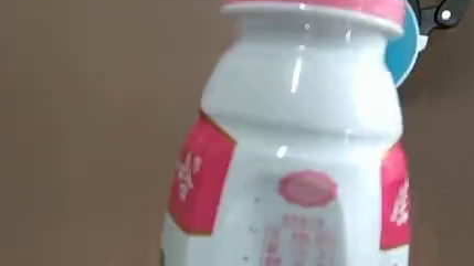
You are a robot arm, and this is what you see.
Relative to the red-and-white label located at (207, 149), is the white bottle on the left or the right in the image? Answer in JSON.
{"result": "right"}
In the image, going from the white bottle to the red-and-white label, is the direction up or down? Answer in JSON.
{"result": "up"}
